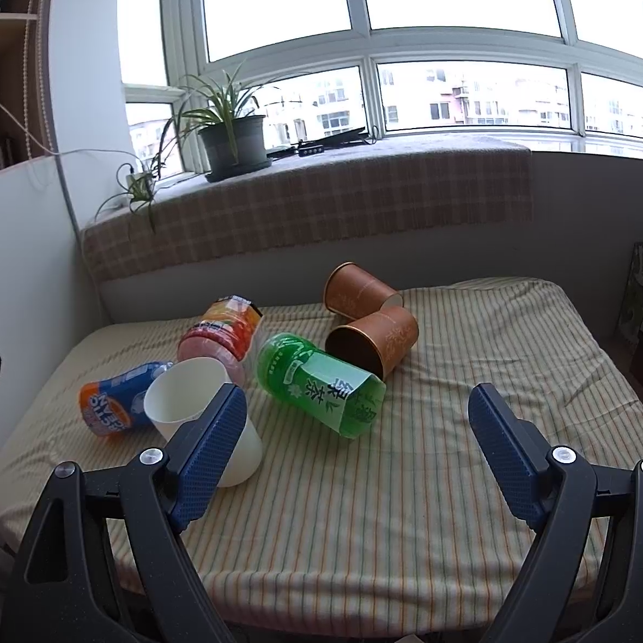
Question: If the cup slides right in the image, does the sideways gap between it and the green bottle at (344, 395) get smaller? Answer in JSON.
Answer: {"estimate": "yes"}

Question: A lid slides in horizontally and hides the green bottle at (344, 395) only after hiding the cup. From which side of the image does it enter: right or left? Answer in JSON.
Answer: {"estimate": "left"}

